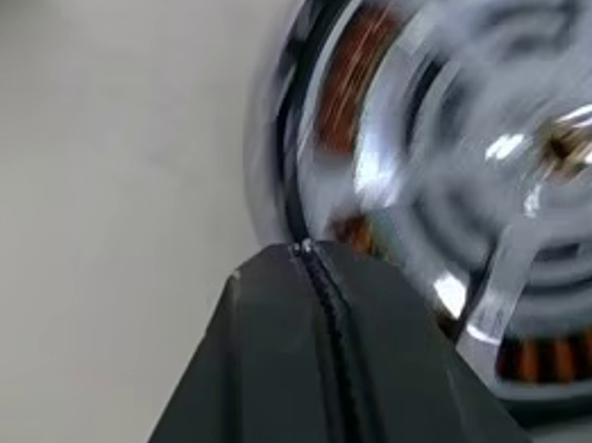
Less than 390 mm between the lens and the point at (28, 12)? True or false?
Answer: True
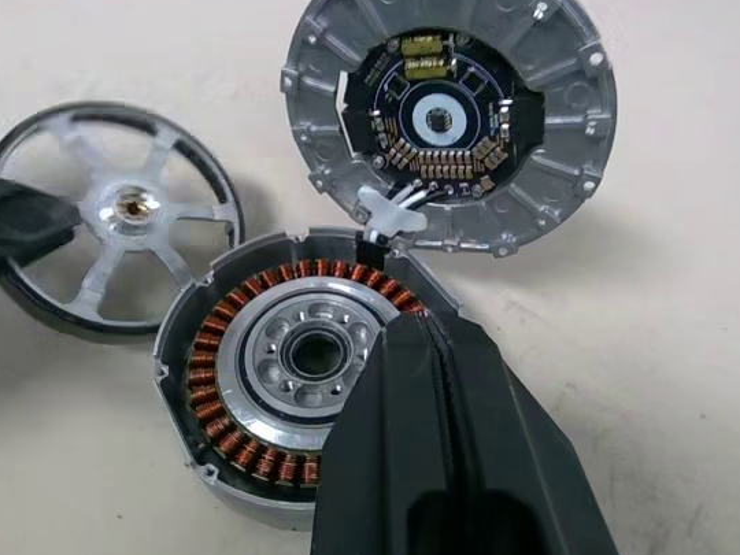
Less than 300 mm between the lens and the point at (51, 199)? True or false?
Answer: True
